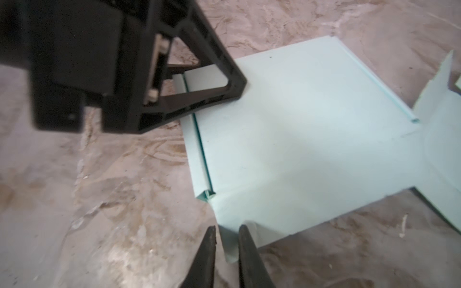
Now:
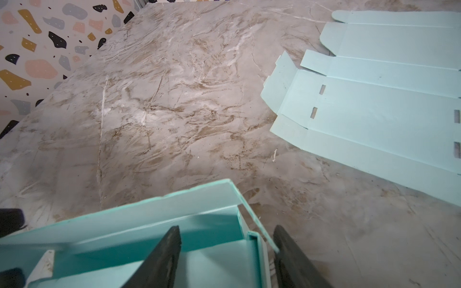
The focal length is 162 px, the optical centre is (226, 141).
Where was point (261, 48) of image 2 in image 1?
[375, 38]
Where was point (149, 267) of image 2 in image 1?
on the gripper
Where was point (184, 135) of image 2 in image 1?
hidden
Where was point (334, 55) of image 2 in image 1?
out of view
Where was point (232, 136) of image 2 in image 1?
hidden
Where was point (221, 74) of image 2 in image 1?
hidden
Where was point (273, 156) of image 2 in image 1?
[400, 227]
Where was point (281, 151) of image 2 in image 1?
[415, 222]
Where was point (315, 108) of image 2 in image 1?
out of view
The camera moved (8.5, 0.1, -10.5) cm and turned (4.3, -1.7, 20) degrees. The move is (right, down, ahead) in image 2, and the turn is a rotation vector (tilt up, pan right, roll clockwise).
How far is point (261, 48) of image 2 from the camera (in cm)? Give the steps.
Match in image 1: (375, 38)
Lens distortion: small, but non-square pixels can throw off triangulation
Depth ≈ 33.3 cm
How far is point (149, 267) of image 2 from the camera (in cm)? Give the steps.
Match in image 1: it moves with the camera, so can't triangulate
Depth ≈ 6.5 cm
